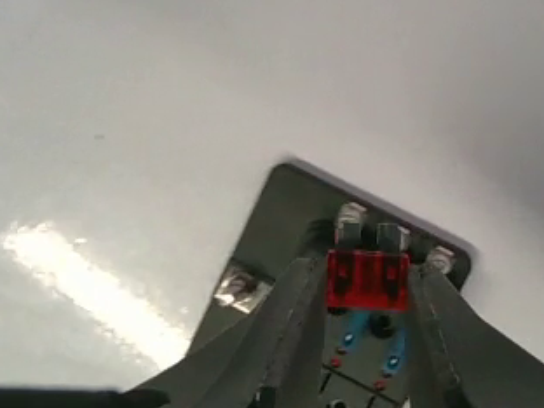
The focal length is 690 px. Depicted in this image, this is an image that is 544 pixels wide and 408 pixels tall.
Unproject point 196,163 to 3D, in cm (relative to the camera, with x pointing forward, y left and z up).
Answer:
(23.0, 2.4, 1.3)

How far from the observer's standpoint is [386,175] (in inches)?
8.43

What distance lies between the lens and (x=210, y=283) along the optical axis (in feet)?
0.768

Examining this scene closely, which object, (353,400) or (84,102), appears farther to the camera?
(84,102)

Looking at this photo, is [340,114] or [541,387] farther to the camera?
[340,114]

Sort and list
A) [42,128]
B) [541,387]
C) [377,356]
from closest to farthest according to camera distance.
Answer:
[541,387] → [377,356] → [42,128]

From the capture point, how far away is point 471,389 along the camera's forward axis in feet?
0.248

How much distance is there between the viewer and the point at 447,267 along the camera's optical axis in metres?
0.204

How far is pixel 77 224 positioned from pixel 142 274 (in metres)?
0.028

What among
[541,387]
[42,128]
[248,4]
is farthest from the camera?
[42,128]

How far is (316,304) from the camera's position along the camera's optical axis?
120 millimetres

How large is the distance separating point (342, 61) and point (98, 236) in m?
0.101

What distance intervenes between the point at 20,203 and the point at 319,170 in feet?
0.345

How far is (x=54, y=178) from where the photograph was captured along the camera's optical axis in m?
0.244

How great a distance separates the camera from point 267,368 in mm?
87

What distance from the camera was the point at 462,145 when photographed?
20.7 cm

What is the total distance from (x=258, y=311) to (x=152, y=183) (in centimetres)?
13.2

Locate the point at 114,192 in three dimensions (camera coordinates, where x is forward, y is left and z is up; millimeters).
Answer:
(239, 52, 4)

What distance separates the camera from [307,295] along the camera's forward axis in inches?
4.64

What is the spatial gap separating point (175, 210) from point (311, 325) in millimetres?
129

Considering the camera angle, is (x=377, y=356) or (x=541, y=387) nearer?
(x=541, y=387)

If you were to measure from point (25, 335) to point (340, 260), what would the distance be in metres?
0.148

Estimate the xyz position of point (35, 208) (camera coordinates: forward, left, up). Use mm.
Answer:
(247, 79, -1)
